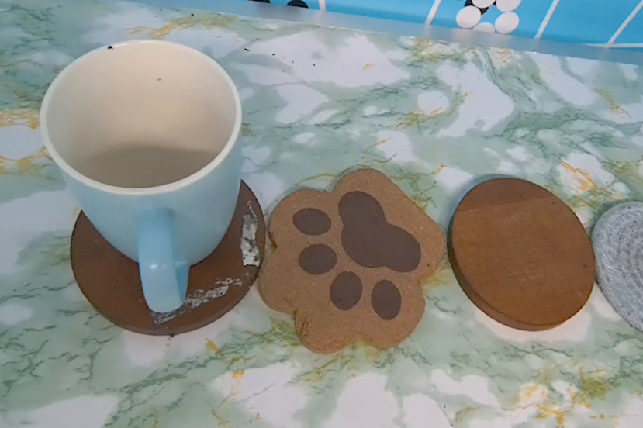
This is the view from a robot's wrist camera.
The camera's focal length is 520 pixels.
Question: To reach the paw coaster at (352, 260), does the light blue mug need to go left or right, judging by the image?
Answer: right

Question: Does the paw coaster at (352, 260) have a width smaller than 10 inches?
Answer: yes

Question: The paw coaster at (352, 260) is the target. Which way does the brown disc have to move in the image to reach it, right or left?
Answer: right

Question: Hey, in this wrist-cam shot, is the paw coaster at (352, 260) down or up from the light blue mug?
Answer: down

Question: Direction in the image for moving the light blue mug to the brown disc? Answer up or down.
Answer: down

